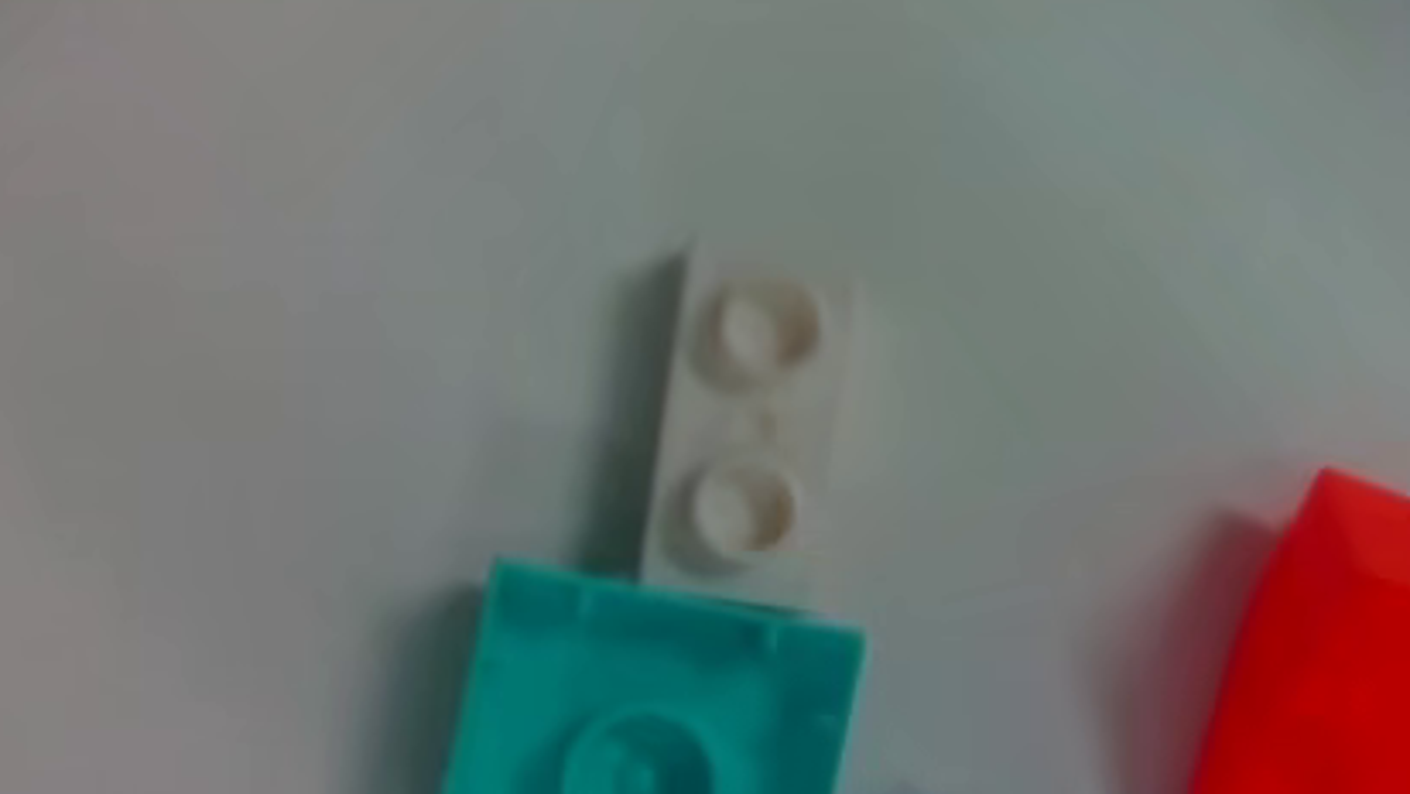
Quick check: is the white block at pixel x=761, y=333 less than 0.03 metres wide?
=> yep
Pretend the robot grabs the white block at pixel x=761, y=333 and brings it to the red sloped block at pixel x=1377, y=634. Does the gripper carry it left or right in the frame?
=> right
one word, left or right: which side of the red sloped block at pixel x=1377, y=634 is the teal block at pixel x=648, y=737 on in the picture?
=> left
If you start at the teal block at pixel x=648, y=737 and move toward the white block at pixel x=761, y=333 in the picture, do you go down or up?
=> up
